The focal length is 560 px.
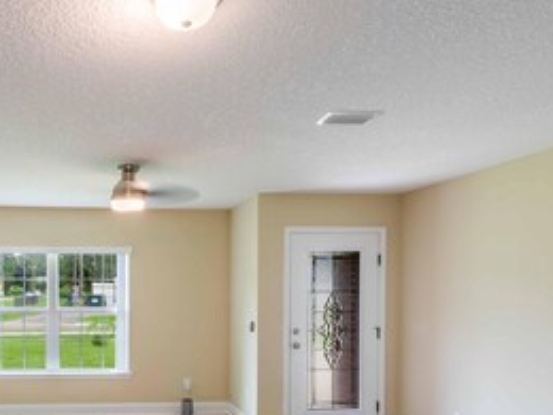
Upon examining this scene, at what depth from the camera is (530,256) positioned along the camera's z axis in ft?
15.2

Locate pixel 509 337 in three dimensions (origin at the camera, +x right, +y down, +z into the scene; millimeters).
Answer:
(1667, 1027, 4718)

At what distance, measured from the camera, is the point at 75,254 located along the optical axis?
6069 millimetres

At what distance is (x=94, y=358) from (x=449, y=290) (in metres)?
3.70

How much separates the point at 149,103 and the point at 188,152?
1017mm

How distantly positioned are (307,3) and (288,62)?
1.62 feet

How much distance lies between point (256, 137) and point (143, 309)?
3204 mm

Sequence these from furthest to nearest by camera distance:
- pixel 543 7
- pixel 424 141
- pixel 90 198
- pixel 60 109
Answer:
pixel 90 198
pixel 424 141
pixel 60 109
pixel 543 7

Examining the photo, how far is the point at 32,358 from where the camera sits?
18.9 feet

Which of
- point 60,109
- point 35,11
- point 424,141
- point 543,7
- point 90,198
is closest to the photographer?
point 35,11

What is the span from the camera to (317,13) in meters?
2.25

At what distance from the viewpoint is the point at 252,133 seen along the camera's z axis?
12.0 feet

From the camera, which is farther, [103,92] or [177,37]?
[103,92]

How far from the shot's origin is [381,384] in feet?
19.3

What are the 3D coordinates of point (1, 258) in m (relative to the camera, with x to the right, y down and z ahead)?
(-3.14, 0.55, 5.81)

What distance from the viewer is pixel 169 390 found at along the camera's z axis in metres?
6.12

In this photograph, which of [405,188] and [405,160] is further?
[405,188]

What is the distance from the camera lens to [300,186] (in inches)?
215

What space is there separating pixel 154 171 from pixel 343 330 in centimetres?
268

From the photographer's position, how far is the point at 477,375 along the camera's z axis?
4971 mm

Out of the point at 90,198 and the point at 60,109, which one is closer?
the point at 60,109

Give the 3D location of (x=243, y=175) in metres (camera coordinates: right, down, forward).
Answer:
(-0.32, -0.25, 4.84)

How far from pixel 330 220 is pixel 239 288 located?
121 cm
